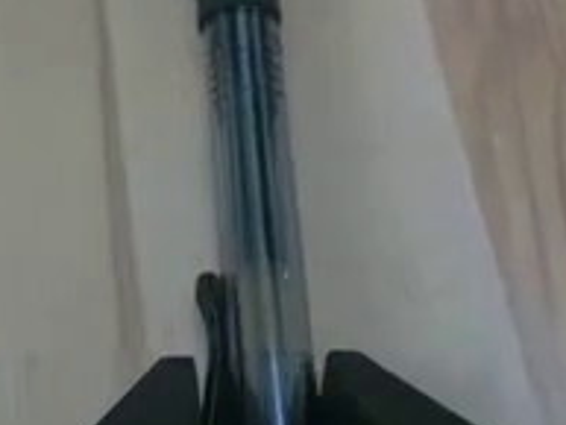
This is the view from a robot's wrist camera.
Operator: Find the depth of the point at 303,98.
Options: 8.2 cm | 12.5 cm
Robot: 12.5 cm
Operator: Depth of the point at 426,353 from the viewer?
Options: 3.4 cm | 7.5 cm | 5.1 cm | 11.1 cm
Robot: 11.1 cm
Operator: Next: the point at 409,417 or the point at 464,30, which is closer to the camera?
Options: the point at 409,417 | the point at 464,30
Robot: the point at 409,417
Operator: Length of the straight line joining the point at 303,98 and the point at 511,60?
Options: 11.9 cm | 2.6 cm | 5.6 cm
Robot: 2.6 cm
Operator: Estimate, in the real 3D scene, the distance from the point at 464,30 to the point at 409,417.
Options: 8.7 cm | 13.3 cm | 5.7 cm | 20.3 cm
Robot: 5.7 cm
